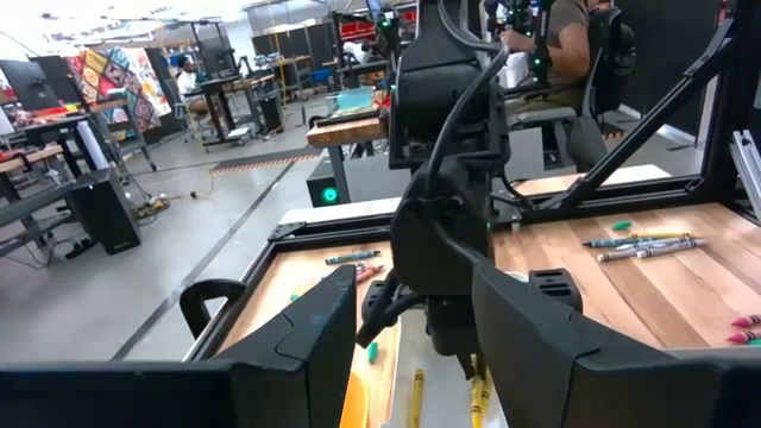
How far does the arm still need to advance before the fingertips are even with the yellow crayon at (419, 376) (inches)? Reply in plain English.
Moving straight along its axis, the tool tip reaches the level of the yellow crayon at (419, 376) after 8.6 in.
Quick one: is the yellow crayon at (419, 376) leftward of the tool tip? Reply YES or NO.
NO
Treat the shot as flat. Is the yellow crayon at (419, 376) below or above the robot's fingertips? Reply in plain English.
The yellow crayon at (419, 376) appears below the robot's fingertips in the shot.
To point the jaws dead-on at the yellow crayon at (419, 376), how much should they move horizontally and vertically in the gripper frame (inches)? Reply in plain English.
To line the gripper up with the yellow crayon at (419, 376) in its own frame, it should move 1.0 in to the right and 9.1 in down.
